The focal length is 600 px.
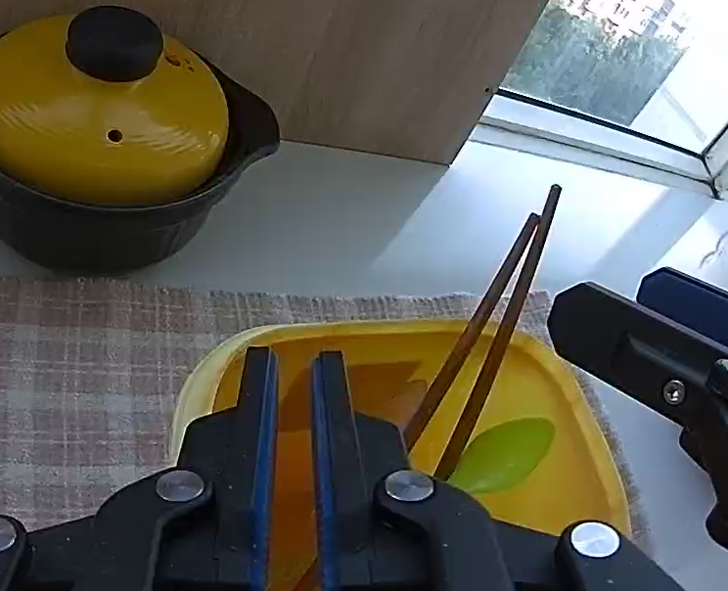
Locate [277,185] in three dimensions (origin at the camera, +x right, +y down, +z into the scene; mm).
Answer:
(-62, -80, 429)

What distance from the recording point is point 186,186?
11.26 inches

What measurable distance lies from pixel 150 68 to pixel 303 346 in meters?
0.176

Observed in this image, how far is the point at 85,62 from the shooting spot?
0.251 m

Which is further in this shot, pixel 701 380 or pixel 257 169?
pixel 257 169

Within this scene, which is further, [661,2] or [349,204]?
[661,2]

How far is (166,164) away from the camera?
27.2cm

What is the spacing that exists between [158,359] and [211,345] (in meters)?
0.033

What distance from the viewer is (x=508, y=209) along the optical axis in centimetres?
55.0

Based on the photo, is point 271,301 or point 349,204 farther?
point 349,204

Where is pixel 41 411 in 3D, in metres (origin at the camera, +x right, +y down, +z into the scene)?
(-0.150, 0.060, 0.255)

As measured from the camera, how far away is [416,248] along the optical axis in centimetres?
45.8

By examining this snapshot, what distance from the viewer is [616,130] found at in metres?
0.761

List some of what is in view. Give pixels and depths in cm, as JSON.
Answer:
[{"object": "yellow plastic tub", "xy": [592, 428], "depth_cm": 20.9}, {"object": "green spoon", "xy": [512, 449], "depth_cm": 22.3}]

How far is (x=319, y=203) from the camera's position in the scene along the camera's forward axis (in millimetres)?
438

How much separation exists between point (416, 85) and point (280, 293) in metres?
0.212

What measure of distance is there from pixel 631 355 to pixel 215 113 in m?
0.255

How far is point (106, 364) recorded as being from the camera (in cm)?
28.5
